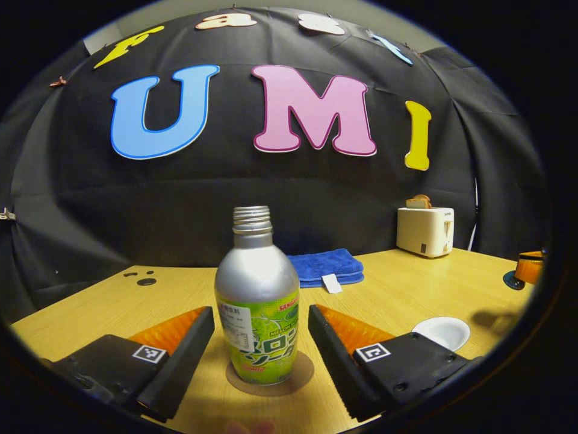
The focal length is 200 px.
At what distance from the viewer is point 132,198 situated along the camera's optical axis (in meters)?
0.389

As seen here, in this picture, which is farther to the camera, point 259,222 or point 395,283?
point 395,283

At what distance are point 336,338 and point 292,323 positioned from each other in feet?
0.117

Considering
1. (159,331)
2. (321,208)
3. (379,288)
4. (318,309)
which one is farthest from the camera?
(321,208)

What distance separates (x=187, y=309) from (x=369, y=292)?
1.162ft

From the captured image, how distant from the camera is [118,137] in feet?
1.059

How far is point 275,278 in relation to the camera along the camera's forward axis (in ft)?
0.347

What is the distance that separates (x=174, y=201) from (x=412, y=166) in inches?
29.20

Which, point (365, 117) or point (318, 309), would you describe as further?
point (365, 117)

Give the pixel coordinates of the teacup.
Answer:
(441,331)

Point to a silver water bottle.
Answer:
(257, 301)

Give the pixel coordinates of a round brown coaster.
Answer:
(301,375)

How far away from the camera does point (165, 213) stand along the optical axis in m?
0.423

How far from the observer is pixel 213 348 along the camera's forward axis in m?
0.188

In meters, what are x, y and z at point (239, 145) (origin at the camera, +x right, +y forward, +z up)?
(-0.115, 0.424, 0.197)

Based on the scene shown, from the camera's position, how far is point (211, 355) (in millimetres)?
171

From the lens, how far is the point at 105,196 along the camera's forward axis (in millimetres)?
360

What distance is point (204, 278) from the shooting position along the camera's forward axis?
42.6 cm

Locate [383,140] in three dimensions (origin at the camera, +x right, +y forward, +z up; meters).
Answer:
(0.301, 0.502, 0.265)

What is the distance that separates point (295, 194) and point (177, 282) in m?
0.391
